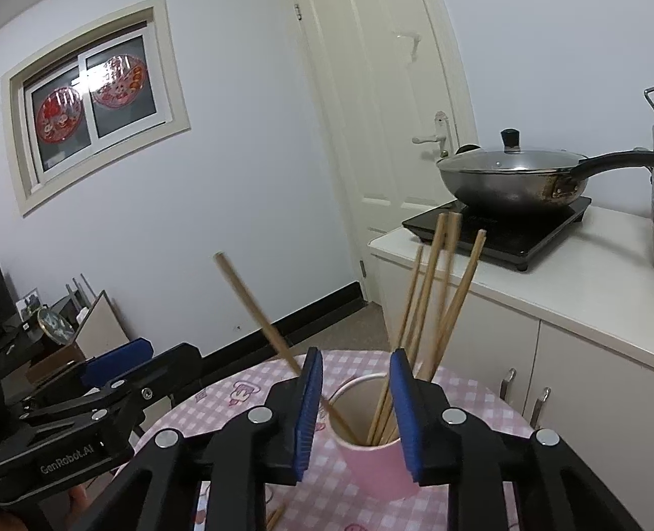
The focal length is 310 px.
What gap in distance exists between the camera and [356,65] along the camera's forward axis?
3.719 ft

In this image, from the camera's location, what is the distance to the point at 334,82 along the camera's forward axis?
52.07 inches

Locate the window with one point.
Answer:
(95, 102)

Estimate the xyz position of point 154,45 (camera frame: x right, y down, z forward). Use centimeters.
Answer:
(-95.2, -117.8, 117.4)

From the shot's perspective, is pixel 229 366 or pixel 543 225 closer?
pixel 543 225

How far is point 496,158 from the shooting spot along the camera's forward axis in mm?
495

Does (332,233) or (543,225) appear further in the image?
(332,233)

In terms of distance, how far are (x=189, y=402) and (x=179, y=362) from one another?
15.04 inches

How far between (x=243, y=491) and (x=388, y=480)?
21.5 centimetres

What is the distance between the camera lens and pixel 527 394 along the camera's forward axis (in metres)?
0.381

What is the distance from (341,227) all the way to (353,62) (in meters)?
0.943

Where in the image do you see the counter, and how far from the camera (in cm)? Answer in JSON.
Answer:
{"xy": [584, 304], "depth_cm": 29.3}

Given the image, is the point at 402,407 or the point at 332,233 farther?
the point at 332,233

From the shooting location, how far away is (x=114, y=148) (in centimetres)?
120.0

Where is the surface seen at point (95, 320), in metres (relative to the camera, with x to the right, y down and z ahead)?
(-0.969, 0.211, 1.029)

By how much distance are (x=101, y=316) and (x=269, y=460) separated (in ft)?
4.728

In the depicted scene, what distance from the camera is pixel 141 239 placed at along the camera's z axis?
1370mm

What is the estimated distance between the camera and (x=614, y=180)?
0.475m

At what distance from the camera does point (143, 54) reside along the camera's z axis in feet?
3.844
